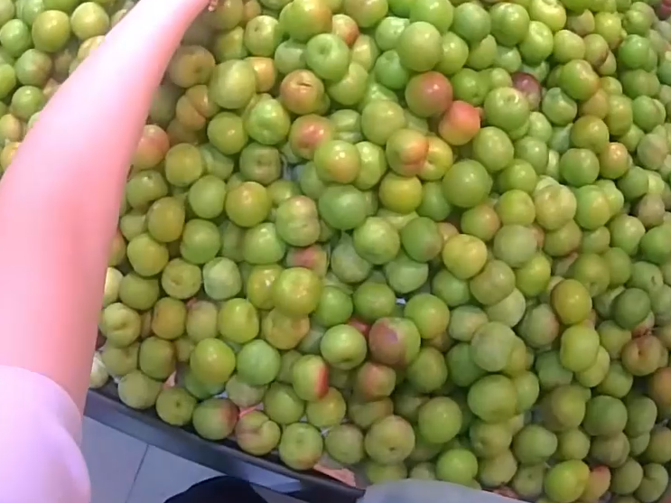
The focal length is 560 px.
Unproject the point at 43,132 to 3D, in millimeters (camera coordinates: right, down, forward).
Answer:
(-152, -62, 258)

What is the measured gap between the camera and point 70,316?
23.5cm

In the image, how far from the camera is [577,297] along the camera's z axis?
454 mm

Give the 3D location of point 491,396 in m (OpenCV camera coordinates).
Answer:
(0.132, 0.122, 0.444)

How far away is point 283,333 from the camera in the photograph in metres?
0.473

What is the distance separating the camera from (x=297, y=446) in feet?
1.539

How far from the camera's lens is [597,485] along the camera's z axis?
44.1cm

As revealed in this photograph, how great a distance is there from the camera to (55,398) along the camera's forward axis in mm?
191

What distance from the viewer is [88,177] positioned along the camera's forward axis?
0.271 meters

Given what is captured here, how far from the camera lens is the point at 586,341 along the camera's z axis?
17.24 inches

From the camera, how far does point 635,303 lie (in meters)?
0.467
